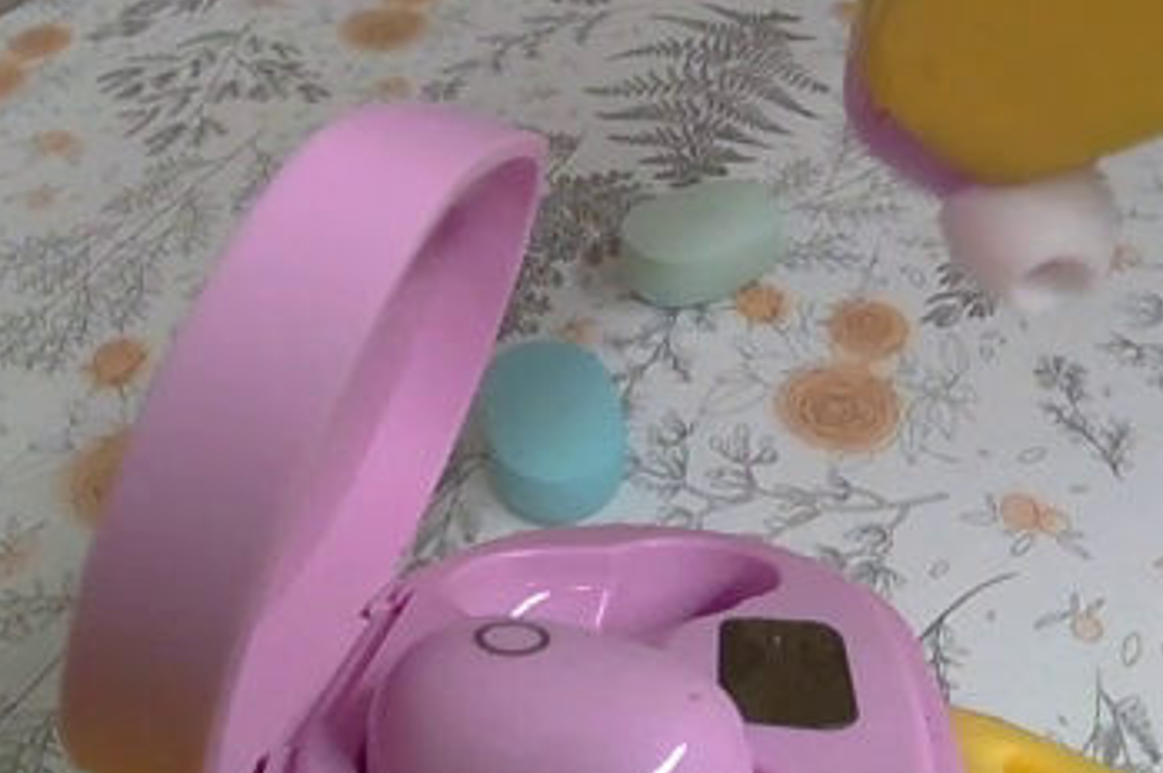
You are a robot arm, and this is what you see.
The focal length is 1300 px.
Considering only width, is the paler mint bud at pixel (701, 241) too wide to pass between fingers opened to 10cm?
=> no
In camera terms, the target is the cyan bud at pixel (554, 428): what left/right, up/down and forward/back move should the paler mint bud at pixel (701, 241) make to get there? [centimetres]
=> 4.9cm left, 5.8cm down, 6.7cm back
